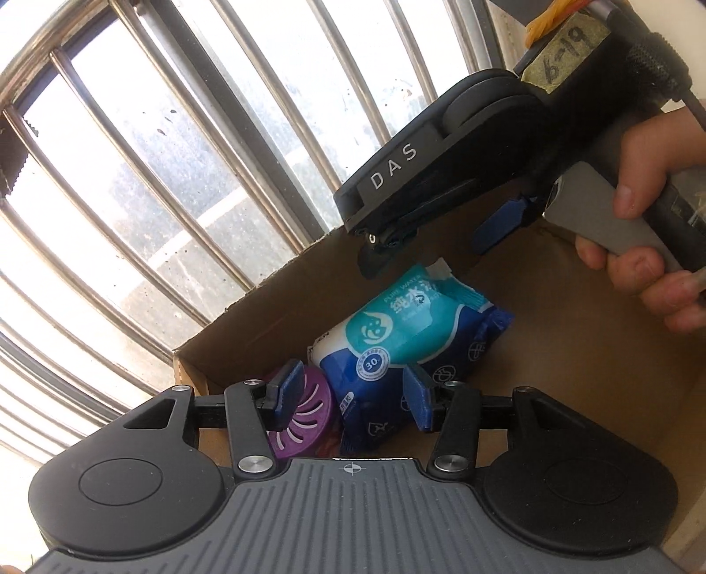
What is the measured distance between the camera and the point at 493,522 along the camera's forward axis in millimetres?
45

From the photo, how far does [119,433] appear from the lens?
61mm

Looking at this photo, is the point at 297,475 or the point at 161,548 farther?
the point at 297,475

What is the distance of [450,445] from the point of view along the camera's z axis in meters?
0.070

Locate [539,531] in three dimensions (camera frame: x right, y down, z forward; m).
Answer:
(0.030, 0.039, 0.039)

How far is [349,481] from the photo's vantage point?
2.28 inches

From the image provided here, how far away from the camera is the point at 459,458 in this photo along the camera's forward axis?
0.064 metres

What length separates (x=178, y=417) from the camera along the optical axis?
7.5 cm

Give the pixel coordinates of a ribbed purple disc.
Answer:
(305, 415)

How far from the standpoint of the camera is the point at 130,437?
0.061 meters

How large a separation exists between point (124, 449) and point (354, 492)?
5.3 centimetres

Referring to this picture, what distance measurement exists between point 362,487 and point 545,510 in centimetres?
3.5

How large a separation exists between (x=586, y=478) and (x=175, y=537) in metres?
0.077

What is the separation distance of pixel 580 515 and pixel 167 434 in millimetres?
90

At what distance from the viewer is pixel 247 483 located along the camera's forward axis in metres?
0.055

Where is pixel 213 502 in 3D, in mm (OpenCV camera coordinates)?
(-27, 38, 48)
